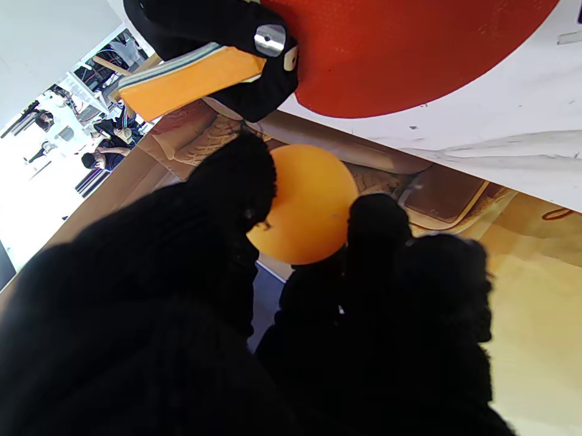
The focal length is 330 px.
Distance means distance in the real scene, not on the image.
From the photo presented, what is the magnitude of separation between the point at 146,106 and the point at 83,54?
1110 millimetres

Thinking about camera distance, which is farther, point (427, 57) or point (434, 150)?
point (434, 150)

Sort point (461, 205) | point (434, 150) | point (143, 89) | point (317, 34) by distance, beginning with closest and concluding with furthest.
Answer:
point (317, 34), point (143, 89), point (434, 150), point (461, 205)

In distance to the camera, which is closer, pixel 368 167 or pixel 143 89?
pixel 143 89

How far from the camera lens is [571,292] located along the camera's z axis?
0.423m

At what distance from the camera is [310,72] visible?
0.622 feet

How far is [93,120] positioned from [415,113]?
302.6 centimetres

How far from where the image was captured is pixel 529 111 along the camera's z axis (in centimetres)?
33.9

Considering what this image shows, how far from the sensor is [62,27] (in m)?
0.942

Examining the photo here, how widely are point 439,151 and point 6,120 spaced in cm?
120.8

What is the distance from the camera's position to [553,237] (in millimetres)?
466

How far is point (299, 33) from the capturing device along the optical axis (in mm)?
172

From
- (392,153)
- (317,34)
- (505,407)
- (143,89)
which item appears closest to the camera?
(317,34)

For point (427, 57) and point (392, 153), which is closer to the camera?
point (427, 57)

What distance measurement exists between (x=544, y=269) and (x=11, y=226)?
5221mm

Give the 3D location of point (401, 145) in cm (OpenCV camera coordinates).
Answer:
(16.0, -10.7, 50.2)

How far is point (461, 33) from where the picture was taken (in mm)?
167

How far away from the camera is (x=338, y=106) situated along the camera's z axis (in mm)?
204

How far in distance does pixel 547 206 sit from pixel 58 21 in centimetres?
127.0

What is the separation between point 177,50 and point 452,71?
0.490ft

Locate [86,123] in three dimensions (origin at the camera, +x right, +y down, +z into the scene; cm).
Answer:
(-173.6, -80.0, 266.2)

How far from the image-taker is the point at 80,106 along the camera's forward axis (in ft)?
8.564

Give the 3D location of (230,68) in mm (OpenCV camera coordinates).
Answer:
(-34, -83, 183)
